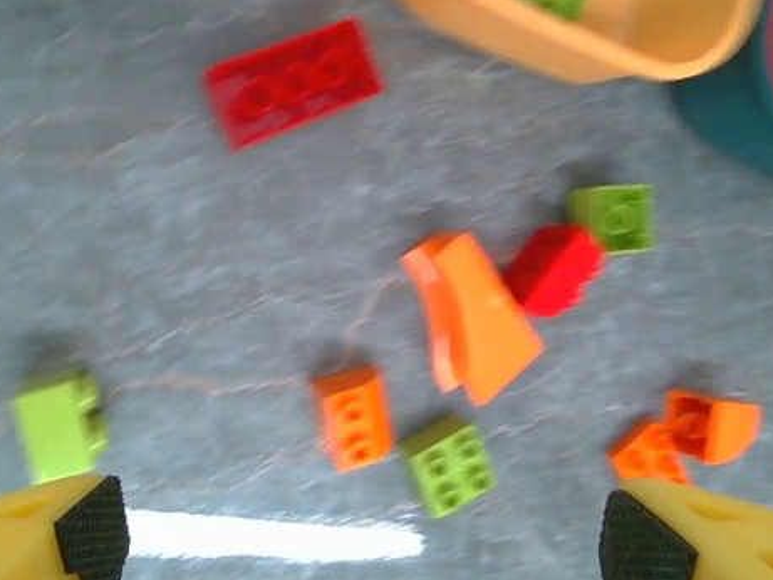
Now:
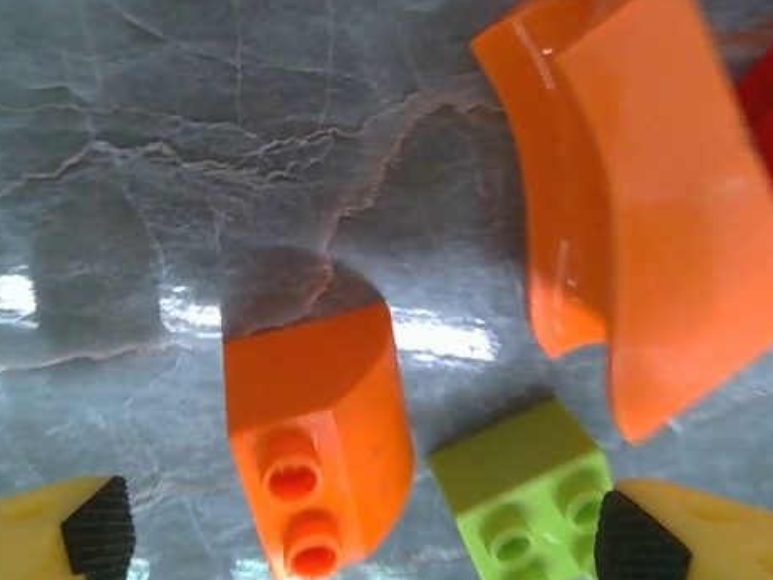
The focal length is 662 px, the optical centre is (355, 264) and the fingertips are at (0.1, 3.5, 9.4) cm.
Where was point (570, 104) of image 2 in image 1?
[439, 278]
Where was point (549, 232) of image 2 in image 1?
[437, 331]
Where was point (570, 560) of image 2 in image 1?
[466, 480]
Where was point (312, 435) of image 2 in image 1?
[359, 395]
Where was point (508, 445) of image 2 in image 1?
[434, 430]
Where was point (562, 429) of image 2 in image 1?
[457, 422]
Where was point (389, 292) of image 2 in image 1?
[378, 359]
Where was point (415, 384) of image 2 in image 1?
[391, 403]
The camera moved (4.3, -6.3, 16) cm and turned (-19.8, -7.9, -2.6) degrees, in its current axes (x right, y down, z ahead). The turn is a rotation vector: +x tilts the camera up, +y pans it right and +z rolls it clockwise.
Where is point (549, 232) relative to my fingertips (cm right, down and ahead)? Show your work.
Same point in image 1: (437, 331)
Lens distortion: small
Corrected for the turn = (437, 331) rotated by (19.8, 7.9, 2.6) degrees = (538, 103)
Shift in y = 103 - 232 = -129 px
Pixels from centre = 103 - 264 = -161 px
Depth = (focal length × move down - pixels from centre × move ahead) / shift = (662 × (-6.3) - (-161) × 16) / (-129) = (-4170.6 - (-2576)) / (-129) = -1594.6 / (-129) = 12.4 cm
Right of the camera = (x - centre x) × depth / focal length = (549 - 355) × 12.4 / 662 = 3.6 cm
Down from the camera = (y - centre y) × depth / focal length = (232 - 264) × 12.4 / 662 = -0.6 cm
Offset = (right, down, depth) - fingertips = (3.6, -0.6, 12.4) - (0.1, 3.5, 9.4) = (3.5, -4.1, 3.0) cm
If I closed now, would that point be between the fingertips? no
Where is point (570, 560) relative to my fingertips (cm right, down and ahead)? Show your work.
Same point in image 1: (466, 480)
Lens distortion: small
Corrected for the turn = (466, 480) rotated by (19.8, 7.9, 2.6) degrees = (550, 253)
Shift in y = 253 - 560 = -307 px
Pixels from centre = 253 - 264 = -11 px
Depth = (focal length × move down - pixels from centre × move ahead) / shift = (662 × (-6.3) - (-11) × 16) / (-307) = (-4170.6 - (-176)) / (-307) = -3994.6 / (-307) = 13.0 cm
Right of the camera = (x - centre x) × depth / focal length = (570 - 355) × 13.0 / 662 = 4.2 cm
Down from the camera = (y - centre y) × depth / focal length = (560 - 264) × 13.0 / 662 = 5.8 cm
Offset = (right, down, depth) - fingertips = (4.2, 5.8, 13.0) - (0.1, 3.5, 9.4) = (4.1, 2.3, 3.6) cm
If I closed now, would that point be between the fingertips? no
